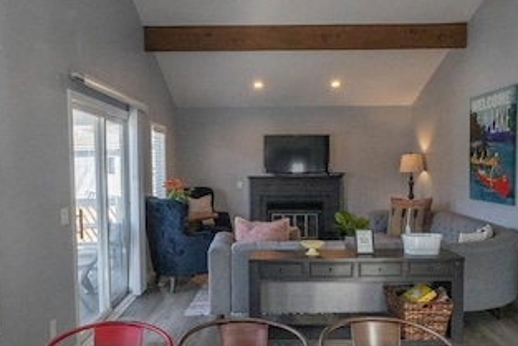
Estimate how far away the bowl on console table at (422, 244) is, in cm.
331.2
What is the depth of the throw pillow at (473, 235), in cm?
416.0
